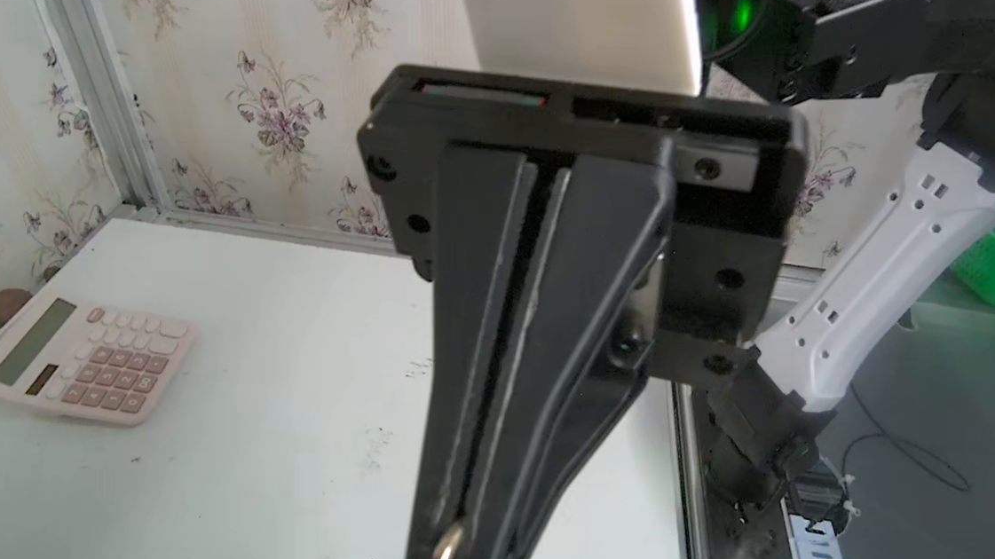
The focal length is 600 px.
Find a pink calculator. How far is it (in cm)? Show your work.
Pixel: (84, 361)
Edges: (75, 417), (93, 304)
Span in the image = sqrt((93 - 75)^2 + (417 - 304)^2) = 114 px
Real span: about 11.6 cm
Depth = focal length * real span / span in the image = 600 * 11.6 / 114 = 61.1 cm
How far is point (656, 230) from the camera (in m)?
0.12
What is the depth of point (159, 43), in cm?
72.0
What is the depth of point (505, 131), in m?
0.13
